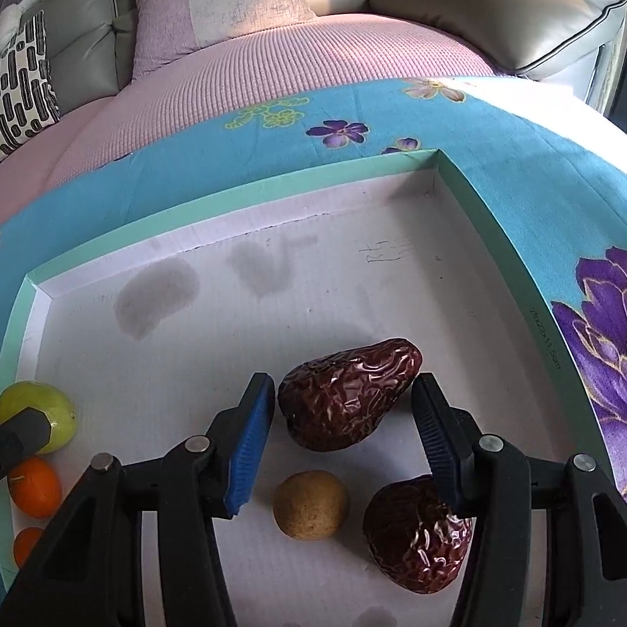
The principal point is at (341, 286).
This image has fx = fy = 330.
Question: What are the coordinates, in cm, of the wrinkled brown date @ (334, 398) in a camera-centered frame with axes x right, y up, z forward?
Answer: (-0.2, -3.2, 9.9)

